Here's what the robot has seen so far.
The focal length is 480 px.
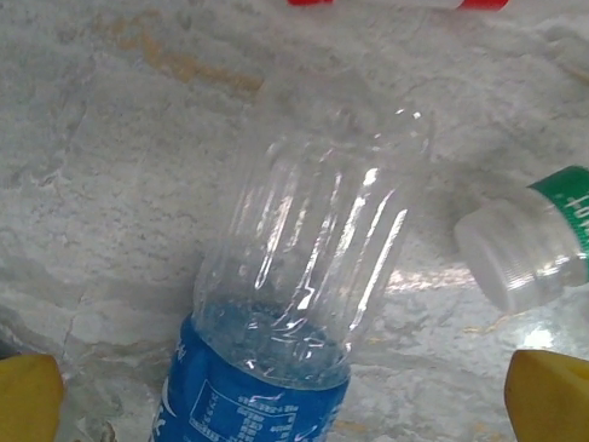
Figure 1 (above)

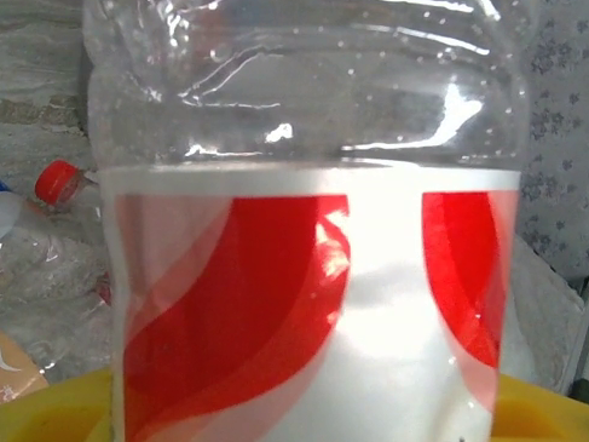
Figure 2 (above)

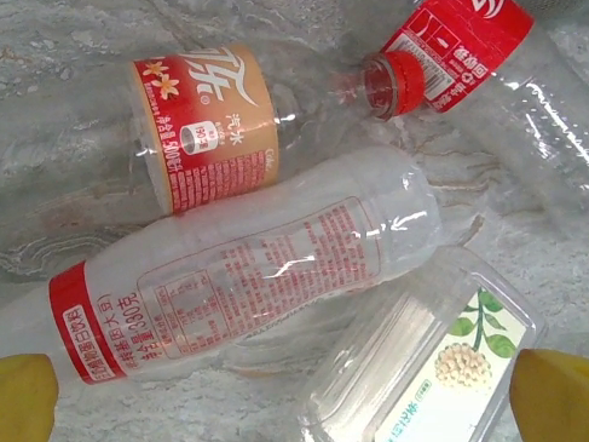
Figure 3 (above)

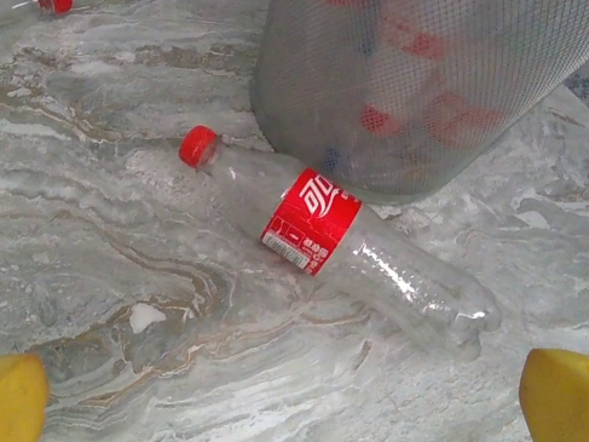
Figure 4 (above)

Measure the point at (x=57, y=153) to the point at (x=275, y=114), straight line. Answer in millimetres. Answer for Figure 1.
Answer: 92
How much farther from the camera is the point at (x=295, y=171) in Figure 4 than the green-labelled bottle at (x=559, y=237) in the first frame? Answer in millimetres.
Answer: 156
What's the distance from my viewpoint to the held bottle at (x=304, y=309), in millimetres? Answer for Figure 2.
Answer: 46
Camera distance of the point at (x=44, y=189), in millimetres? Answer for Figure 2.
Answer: 302
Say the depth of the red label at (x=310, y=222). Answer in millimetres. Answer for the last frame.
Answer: 306
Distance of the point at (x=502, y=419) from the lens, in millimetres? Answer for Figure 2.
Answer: 72
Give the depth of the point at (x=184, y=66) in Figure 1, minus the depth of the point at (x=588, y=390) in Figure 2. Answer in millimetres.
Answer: -311
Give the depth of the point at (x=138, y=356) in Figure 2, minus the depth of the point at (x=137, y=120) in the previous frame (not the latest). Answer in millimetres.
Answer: -114
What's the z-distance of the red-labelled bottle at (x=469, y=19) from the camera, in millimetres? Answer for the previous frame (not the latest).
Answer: 210
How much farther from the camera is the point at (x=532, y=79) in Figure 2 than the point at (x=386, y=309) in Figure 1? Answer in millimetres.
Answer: 404
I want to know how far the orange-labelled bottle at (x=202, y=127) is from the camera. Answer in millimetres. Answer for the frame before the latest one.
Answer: 166
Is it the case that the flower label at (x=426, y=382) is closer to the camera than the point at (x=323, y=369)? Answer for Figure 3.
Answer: yep
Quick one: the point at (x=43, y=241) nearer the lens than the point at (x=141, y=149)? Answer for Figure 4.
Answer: yep
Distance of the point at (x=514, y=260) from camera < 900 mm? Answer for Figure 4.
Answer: yep
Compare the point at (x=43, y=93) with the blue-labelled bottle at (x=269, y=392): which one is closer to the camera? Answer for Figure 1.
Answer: blue-labelled bottle at (x=269, y=392)
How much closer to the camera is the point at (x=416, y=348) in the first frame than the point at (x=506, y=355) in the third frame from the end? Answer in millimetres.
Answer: 259
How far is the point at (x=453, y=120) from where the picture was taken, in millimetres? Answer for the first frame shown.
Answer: 196
